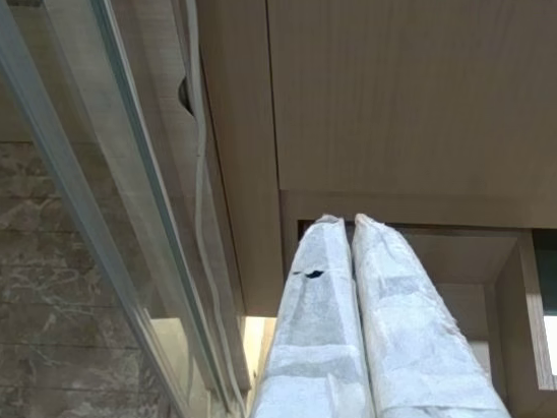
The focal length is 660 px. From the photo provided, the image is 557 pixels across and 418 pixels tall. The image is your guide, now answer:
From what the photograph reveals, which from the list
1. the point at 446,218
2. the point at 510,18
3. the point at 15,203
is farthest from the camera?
the point at 15,203

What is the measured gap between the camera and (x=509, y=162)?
0.65m

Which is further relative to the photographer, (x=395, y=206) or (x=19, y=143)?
(x=19, y=143)

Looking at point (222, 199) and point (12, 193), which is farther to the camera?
point (12, 193)

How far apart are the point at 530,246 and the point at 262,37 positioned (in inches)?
16.84

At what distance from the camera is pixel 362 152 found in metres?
0.65

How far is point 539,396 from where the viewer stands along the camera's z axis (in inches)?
27.60

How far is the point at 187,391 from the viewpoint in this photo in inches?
27.10

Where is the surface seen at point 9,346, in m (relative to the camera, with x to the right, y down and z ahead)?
(-0.446, 0.230, 1.095)

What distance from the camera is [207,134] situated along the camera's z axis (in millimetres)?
602

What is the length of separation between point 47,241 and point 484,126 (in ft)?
2.86

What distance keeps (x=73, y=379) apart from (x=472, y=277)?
2.113 ft

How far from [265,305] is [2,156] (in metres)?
0.72

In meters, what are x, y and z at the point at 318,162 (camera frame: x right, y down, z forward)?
(0.041, -0.044, 0.664)

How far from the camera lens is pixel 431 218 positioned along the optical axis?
74.4 cm

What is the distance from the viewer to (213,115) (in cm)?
61.9

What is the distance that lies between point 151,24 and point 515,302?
20.81 inches

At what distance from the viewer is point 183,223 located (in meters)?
0.62

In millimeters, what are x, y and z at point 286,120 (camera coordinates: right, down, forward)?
(8, -79, 618)

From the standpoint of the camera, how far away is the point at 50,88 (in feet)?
1.11

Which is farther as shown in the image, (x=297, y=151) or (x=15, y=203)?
(x=15, y=203)

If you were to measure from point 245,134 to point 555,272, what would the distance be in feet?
1.79

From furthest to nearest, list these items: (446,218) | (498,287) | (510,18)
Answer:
(498,287) → (446,218) → (510,18)
